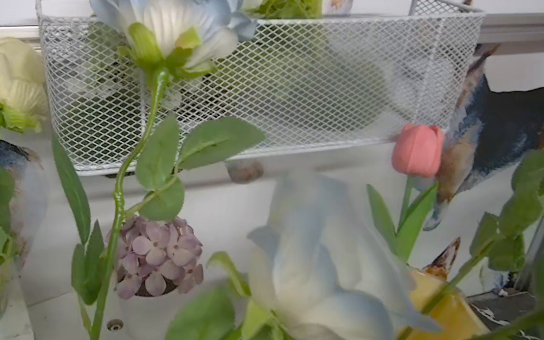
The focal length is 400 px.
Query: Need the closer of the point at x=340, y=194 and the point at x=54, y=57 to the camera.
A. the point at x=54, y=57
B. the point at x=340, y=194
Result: B
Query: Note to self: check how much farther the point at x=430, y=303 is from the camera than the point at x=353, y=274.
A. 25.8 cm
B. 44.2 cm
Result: A
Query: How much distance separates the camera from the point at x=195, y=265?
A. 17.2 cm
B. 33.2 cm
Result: B
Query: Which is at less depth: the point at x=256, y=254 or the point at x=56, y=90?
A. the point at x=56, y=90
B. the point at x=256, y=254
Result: B
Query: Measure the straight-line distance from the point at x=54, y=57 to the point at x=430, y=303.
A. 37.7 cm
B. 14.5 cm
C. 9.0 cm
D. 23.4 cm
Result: A
